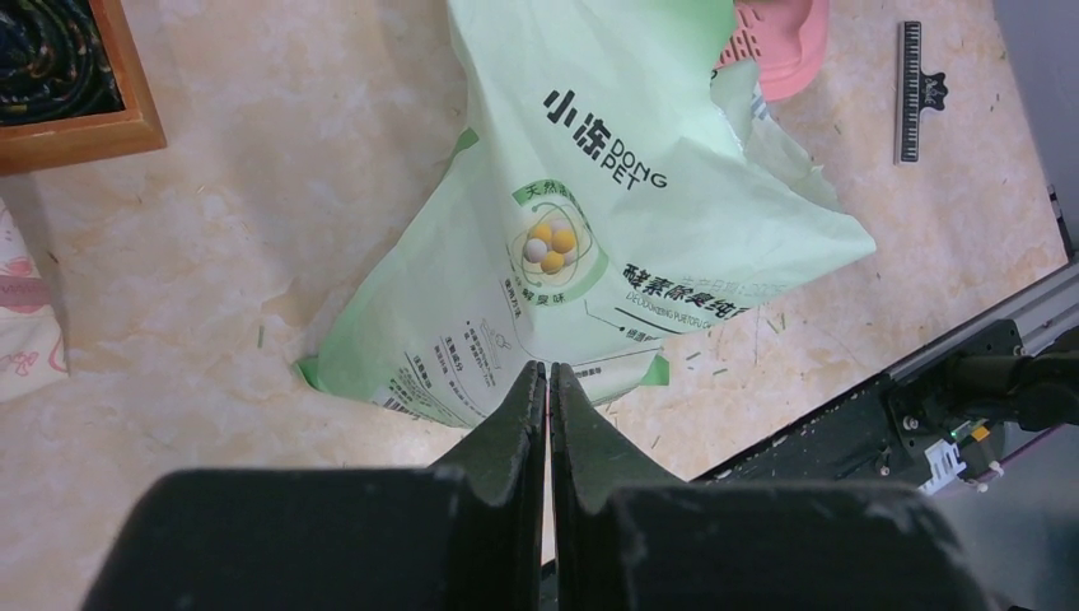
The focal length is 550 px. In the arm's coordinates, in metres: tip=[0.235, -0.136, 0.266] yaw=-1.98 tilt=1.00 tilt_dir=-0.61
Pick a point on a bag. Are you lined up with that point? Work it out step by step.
Bag: at (631, 210)
Where the gripper would land if it went straight down: (479, 370)
Offset right in the picture ≈ 0.055 m
Offset up in the picture ≈ 0.066 m
Picture right, in the arm's axes = (cos(yaw), sin(yaw)) = (cos(-1.98), sin(-1.98)) = (-0.398, -0.917)
Picture up, in the arm's axes = (-sin(yaw), cos(yaw)) = (0.917, -0.398)
Move = offset right * picture right + offset up * picture up = 0.055 * (-0.398, -0.917) + 0.066 * (0.917, -0.398) = (0.039, -0.077) m
Goal = tip + move = (0.235, -0.136) + (0.039, -0.077) = (0.274, -0.213) m
Length of the move = sqrt(0.039^2 + (-0.077)^2) = 0.086 m
Lined up (within 0.02 m)? 0.086 >= 0.02, so no
